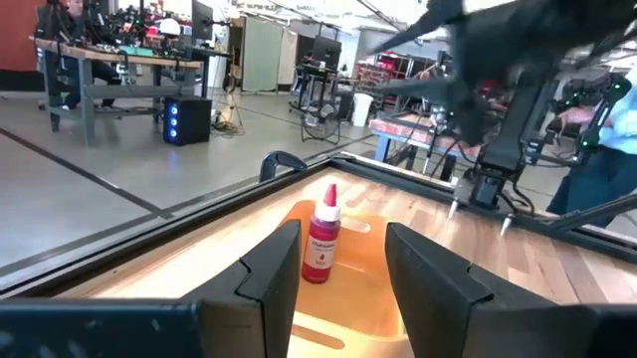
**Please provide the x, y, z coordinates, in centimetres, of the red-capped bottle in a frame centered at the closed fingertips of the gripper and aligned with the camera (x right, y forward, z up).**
-0.4, 24.8, -2.0

